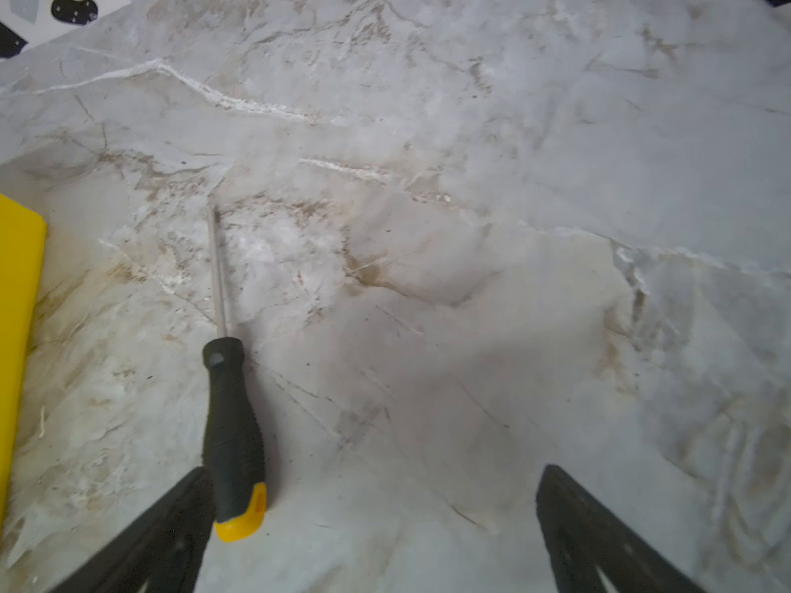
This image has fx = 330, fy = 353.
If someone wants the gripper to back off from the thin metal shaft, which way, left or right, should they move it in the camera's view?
right
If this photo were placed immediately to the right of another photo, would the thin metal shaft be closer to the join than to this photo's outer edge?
yes
